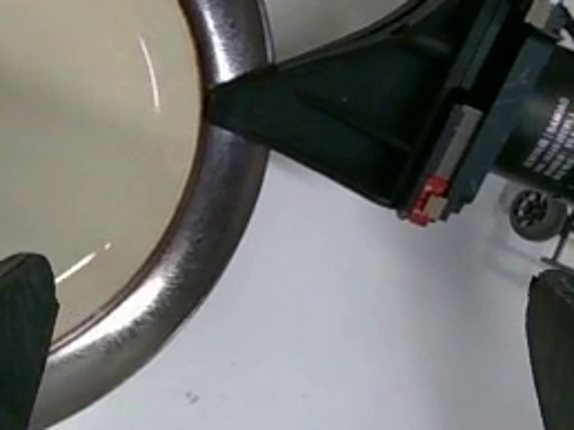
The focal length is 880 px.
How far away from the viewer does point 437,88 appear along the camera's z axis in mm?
316

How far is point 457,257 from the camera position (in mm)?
537

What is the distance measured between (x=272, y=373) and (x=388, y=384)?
0.341 ft

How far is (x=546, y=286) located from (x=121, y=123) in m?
0.237

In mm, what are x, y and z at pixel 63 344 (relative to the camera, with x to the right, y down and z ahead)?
(-85, 49, 338)

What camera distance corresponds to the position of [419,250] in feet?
1.665

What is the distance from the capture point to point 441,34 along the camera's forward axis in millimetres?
308

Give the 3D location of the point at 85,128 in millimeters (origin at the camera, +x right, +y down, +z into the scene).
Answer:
(-76, -33, 335)

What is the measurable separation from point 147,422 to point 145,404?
0.011m

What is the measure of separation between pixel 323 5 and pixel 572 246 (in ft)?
0.997

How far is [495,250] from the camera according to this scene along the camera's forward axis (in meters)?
0.562

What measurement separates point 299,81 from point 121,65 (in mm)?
69

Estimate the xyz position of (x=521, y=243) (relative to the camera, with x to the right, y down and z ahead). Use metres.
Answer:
(0.158, 0.019, 0.584)

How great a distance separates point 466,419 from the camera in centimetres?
61.3

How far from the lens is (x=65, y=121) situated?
32.9 centimetres

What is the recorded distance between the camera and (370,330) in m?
0.502

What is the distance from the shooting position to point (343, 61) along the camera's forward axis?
32.0cm
